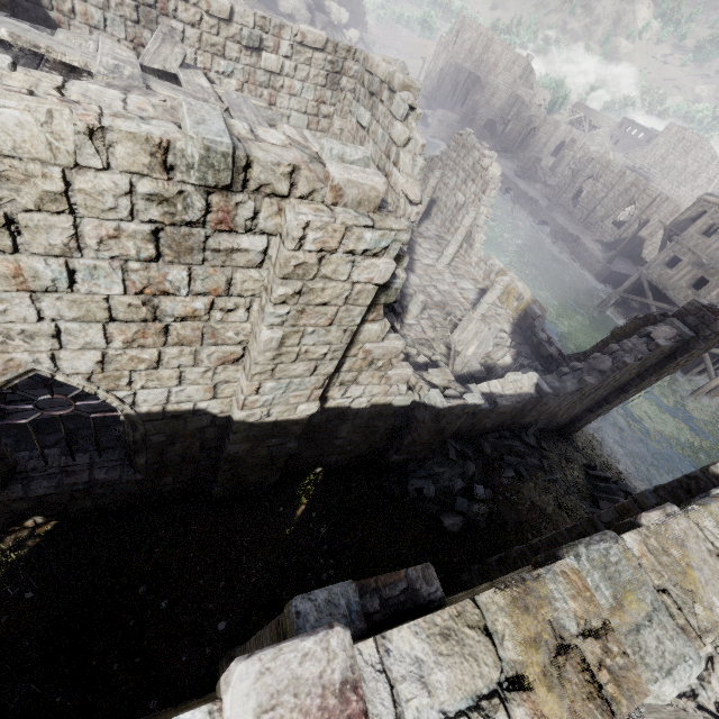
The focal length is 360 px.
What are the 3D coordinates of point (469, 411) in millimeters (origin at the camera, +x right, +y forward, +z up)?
(2687, 8820, -1282)

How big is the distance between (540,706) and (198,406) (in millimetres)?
5109

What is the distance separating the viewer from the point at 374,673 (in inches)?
67.1

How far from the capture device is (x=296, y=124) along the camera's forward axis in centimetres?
1173

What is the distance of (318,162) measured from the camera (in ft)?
12.0

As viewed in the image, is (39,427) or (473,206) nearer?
(39,427)

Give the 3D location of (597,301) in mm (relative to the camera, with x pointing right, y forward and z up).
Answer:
(21997, 33281, 5356)

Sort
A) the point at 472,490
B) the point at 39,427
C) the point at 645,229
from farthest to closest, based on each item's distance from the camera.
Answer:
the point at 645,229, the point at 472,490, the point at 39,427

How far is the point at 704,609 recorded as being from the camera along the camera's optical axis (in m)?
2.57

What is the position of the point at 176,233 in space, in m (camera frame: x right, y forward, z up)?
(-1.69, 3.33, 1.17)

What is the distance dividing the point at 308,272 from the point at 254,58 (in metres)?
10.1

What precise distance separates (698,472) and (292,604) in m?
5.33

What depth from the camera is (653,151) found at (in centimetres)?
5434

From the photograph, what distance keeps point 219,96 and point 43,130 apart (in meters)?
6.73

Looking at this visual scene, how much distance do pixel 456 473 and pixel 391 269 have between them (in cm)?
825

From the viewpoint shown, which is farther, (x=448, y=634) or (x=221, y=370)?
(x=221, y=370)

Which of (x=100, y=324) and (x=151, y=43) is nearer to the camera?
(x=100, y=324)

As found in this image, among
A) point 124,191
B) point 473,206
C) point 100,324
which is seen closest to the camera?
point 124,191

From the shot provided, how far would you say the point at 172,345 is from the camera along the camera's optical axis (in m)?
4.39

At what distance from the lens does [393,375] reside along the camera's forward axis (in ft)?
22.5

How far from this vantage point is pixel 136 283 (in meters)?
3.58

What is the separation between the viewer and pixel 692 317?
11.7 metres

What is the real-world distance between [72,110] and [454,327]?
14.6 m
